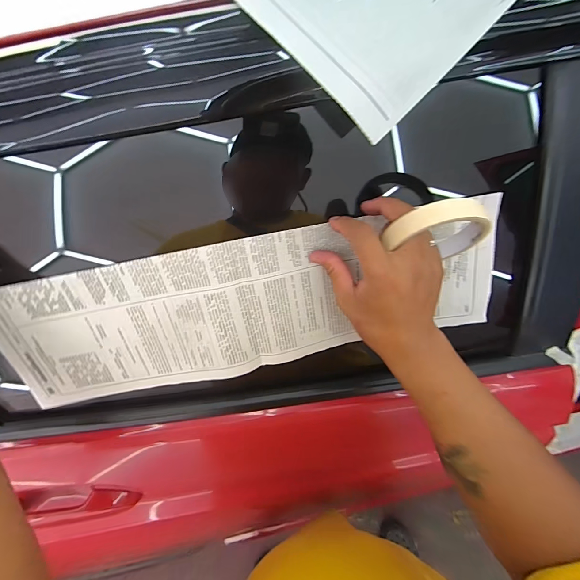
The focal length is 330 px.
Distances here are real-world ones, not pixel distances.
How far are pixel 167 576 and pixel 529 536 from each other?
1332mm

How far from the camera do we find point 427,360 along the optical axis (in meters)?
0.310

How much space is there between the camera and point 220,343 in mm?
364

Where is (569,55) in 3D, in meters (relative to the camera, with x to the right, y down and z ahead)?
(0.239, -0.201, 0.266)

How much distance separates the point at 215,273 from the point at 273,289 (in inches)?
2.48

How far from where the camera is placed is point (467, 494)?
0.315m

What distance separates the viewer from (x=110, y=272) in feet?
1.049

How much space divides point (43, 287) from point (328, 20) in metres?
0.348

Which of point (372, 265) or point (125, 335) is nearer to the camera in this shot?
point (372, 265)

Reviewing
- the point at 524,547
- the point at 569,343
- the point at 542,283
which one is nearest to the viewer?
the point at 524,547

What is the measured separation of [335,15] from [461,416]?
0.346 metres

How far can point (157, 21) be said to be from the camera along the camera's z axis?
0.227 metres

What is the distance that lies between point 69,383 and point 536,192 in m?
0.555

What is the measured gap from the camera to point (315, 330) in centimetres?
38.4

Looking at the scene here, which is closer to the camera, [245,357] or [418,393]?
[418,393]

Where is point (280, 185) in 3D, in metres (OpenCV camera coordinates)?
(-0.021, -0.214, 0.649)

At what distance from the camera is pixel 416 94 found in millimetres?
232

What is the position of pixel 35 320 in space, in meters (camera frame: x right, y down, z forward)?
(-0.266, 0.030, 0.342)

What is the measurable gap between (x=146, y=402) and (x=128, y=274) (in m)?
0.339

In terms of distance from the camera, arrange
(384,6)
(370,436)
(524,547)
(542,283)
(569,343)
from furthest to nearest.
(370,436)
(569,343)
(542,283)
(524,547)
(384,6)

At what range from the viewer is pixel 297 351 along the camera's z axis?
39.1 cm

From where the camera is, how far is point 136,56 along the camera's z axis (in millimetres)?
244

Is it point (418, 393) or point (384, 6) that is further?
point (418, 393)
